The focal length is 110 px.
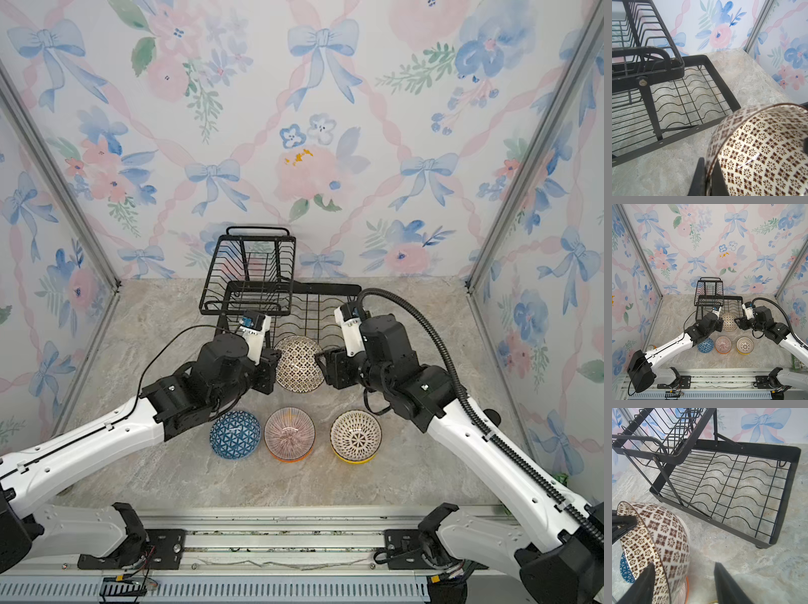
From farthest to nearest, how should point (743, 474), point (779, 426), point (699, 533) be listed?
point (779, 426) > point (743, 474) > point (699, 533)

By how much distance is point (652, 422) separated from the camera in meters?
0.556

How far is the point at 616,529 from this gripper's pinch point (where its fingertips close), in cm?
11.2

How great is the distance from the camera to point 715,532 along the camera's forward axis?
0.361m

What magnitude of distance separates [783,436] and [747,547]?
1.306 feet

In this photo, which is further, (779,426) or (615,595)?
(779,426)

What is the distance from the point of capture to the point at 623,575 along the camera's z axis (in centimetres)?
27.4

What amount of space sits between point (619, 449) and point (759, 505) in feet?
1.297

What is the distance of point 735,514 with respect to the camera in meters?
0.375

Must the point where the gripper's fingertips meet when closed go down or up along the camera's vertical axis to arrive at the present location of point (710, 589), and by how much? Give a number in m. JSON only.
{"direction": "down", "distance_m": 0.158}

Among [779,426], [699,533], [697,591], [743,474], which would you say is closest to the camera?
[697,591]

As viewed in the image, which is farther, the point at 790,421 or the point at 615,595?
the point at 790,421

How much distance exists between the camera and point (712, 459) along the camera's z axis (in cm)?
47.2

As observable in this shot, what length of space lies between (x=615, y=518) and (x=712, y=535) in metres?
0.284

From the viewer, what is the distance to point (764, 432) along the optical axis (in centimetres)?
47.4

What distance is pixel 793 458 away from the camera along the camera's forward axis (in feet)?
1.302

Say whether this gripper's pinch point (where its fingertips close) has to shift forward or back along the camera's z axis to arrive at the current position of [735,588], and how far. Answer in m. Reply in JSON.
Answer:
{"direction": "back", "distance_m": 0.023}

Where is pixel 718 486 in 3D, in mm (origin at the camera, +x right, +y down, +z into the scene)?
(24, -65, 418)

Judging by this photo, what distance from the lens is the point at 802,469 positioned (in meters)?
0.423

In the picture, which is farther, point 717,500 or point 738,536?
point 717,500

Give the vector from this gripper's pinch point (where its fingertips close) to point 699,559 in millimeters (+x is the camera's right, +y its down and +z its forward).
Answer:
(-11, 101, 239)

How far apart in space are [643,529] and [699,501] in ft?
0.913

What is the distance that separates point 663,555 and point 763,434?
54.9cm

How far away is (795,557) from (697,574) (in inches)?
9.78

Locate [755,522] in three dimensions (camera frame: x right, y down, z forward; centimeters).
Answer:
(12.7, 4.6, 35.8)

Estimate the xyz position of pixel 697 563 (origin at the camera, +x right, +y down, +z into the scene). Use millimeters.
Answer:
(-40, 162, 327)

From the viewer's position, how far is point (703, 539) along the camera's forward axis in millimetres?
355
